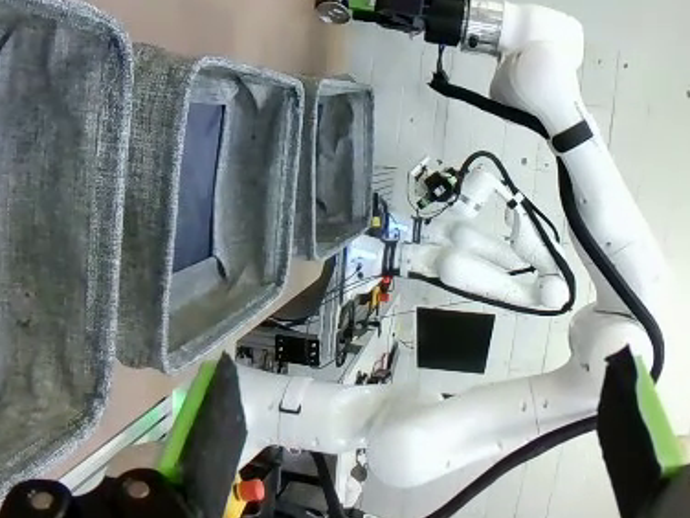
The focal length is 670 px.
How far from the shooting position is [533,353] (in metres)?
3.825

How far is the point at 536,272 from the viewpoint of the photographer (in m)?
2.314

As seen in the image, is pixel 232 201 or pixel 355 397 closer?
pixel 232 201

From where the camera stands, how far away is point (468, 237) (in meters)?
2.422

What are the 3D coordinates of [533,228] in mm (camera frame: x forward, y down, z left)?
(2258, -100, -656)

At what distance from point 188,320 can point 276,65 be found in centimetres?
37.4

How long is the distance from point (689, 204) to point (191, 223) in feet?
12.020

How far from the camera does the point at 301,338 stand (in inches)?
85.98

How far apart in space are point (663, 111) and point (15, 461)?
3921 millimetres

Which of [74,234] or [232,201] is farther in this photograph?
[232,201]

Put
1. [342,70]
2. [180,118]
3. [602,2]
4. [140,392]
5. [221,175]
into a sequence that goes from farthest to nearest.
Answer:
[602,2]
[342,70]
[221,175]
[140,392]
[180,118]

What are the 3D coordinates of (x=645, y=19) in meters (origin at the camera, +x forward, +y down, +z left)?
(3.444, -1.384, -1.757)

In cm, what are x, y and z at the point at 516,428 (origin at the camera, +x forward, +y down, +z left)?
(89.6, 24.2, -23.8)

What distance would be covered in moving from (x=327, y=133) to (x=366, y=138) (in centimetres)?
6.2

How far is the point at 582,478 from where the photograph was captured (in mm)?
3598

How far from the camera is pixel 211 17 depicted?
23.46 inches

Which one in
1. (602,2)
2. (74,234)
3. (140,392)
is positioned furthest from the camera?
(602,2)

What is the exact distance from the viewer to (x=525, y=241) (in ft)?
7.601

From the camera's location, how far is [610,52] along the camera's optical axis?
11.575 ft

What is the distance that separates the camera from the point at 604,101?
11.769 feet

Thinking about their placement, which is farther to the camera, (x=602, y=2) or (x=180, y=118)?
(x=602, y=2)

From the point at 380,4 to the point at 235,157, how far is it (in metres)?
0.356

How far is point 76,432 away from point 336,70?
869 mm
